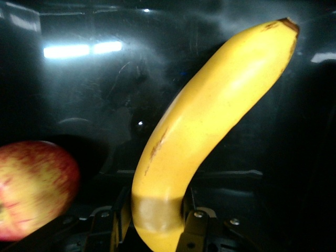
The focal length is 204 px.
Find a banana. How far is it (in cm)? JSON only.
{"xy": [210, 121], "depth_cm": 11.1}
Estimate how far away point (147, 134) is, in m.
0.176
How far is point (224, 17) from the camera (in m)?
0.144
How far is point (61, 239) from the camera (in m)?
0.099
